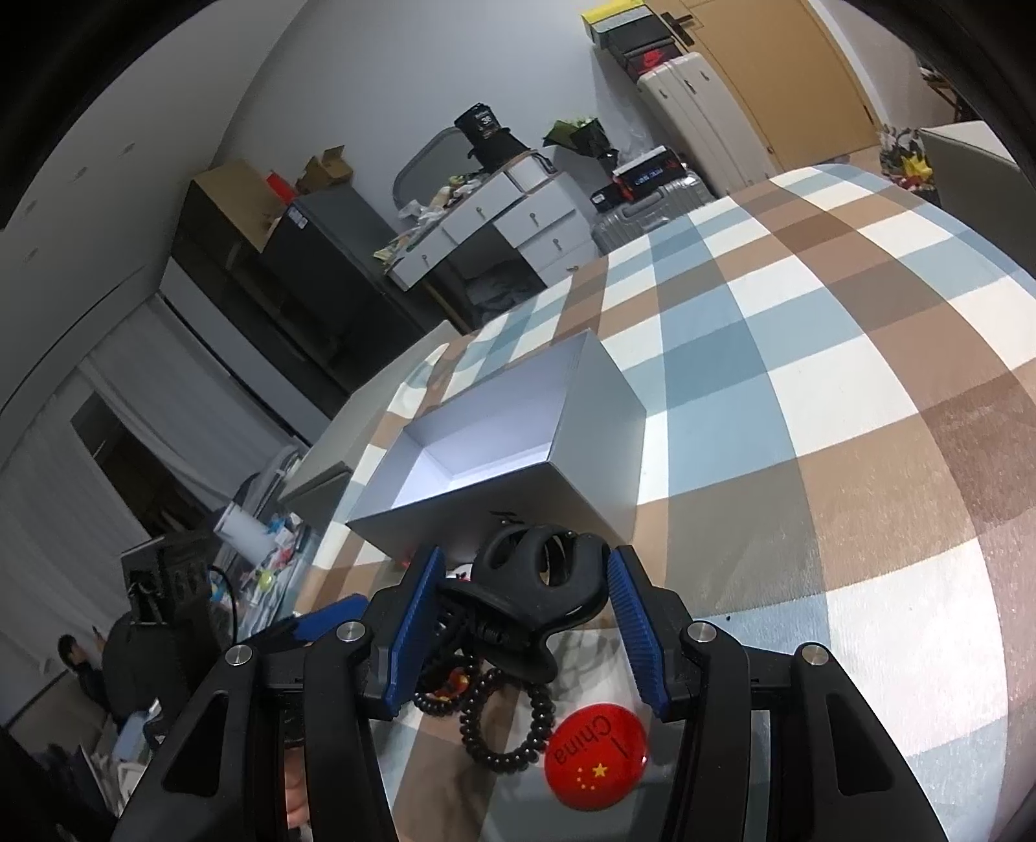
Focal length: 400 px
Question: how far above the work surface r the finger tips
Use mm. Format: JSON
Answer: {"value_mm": 55}

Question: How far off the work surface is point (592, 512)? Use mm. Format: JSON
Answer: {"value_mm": 33}

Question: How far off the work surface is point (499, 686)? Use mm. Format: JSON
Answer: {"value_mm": 0}

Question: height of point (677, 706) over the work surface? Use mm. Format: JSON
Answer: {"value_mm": 66}

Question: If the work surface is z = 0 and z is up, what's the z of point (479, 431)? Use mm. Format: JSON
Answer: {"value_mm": 32}

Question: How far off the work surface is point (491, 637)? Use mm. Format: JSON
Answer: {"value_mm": 55}

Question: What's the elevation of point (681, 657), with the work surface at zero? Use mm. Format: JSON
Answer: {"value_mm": 64}

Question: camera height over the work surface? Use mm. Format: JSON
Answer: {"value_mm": 142}

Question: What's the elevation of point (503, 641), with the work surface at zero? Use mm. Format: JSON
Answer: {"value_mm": 53}

